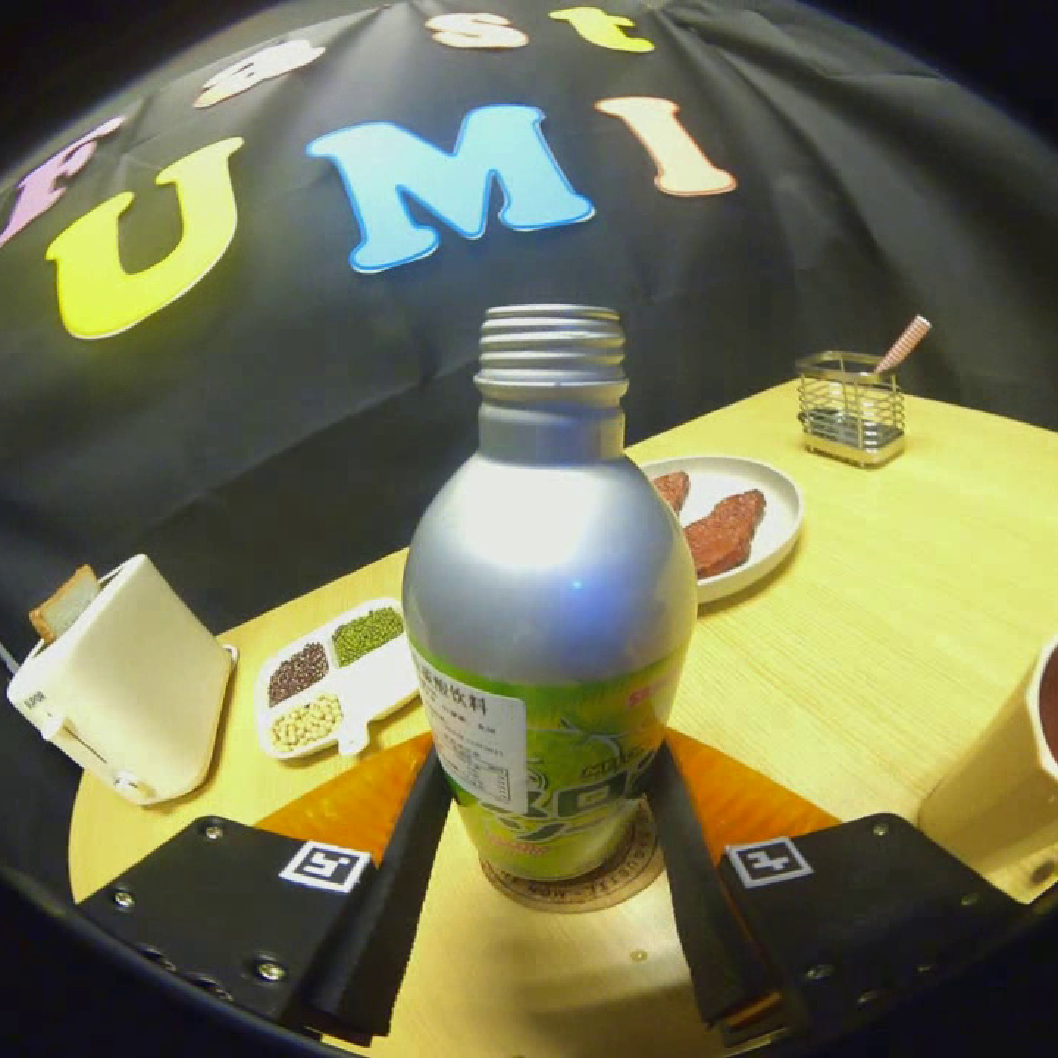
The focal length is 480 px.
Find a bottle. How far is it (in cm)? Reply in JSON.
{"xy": [548, 588], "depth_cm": 7.7}
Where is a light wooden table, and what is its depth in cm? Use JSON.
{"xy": [919, 619], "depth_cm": 20.5}
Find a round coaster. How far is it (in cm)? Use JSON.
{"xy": [578, 892], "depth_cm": 13.7}
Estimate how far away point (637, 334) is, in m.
0.579
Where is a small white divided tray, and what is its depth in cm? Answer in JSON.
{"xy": [337, 682], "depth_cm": 30.5}
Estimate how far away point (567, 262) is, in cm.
50.7
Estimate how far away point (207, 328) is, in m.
0.376
